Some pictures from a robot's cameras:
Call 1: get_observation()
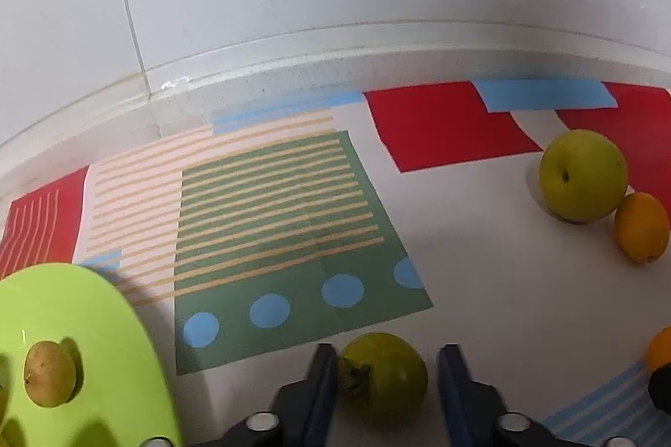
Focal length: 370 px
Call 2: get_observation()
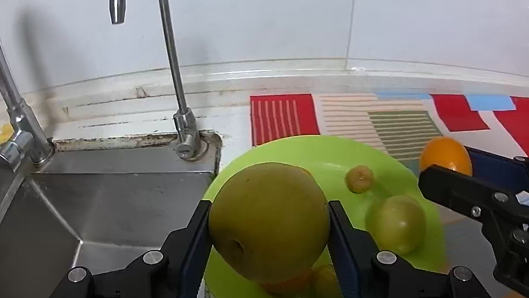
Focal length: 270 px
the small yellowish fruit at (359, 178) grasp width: 2.9 cm
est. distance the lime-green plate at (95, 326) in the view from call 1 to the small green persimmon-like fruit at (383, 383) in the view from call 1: 12.1 cm
